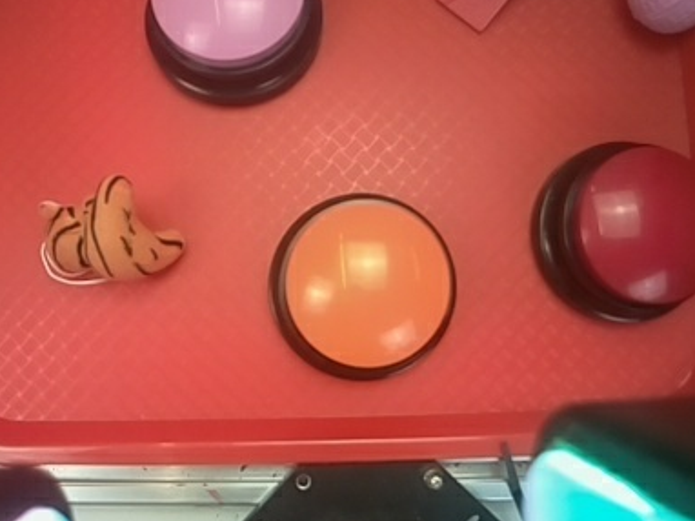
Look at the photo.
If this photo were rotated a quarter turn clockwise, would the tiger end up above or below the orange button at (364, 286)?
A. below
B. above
B

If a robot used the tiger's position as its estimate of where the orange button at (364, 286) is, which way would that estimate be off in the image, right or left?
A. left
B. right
A

